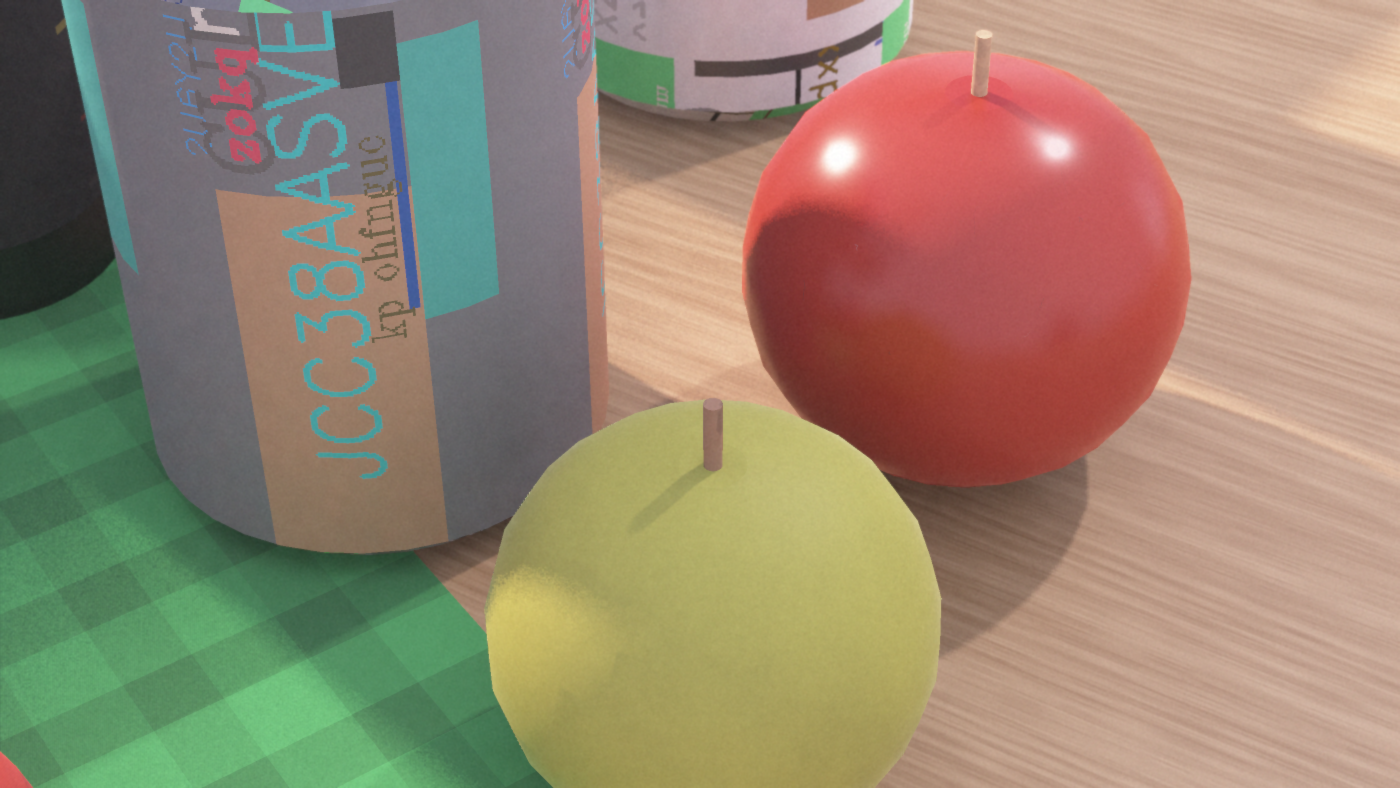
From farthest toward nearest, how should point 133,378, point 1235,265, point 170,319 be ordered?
point 1235,265 → point 133,378 → point 170,319

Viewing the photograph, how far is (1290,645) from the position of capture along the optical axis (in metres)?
0.338

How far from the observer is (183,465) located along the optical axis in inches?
13.79

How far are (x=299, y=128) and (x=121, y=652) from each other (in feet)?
0.304

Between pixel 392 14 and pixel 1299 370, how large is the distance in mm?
184

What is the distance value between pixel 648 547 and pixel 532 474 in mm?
78

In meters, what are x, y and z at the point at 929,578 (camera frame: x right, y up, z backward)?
(0.030, -0.024, -0.292)

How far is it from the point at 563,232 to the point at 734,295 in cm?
8.2

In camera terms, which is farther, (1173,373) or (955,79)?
(1173,373)

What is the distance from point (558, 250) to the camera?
332mm

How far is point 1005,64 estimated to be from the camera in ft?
1.136

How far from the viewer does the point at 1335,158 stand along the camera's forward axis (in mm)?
444

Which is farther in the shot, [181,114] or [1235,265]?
[1235,265]

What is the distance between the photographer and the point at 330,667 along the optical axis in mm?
335

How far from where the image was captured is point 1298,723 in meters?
0.325

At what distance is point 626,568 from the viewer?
0.903 ft

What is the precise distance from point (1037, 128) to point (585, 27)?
2.74 inches

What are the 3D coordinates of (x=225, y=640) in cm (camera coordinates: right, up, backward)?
(-7.3, -3.8, -34.0)

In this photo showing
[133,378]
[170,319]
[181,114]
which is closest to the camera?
[181,114]

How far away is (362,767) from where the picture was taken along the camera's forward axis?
12.58 inches

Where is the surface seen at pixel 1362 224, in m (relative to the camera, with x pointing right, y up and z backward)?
(0.128, 0.033, -0.425)

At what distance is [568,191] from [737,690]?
0.300 ft

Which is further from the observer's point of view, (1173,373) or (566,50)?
(1173,373)
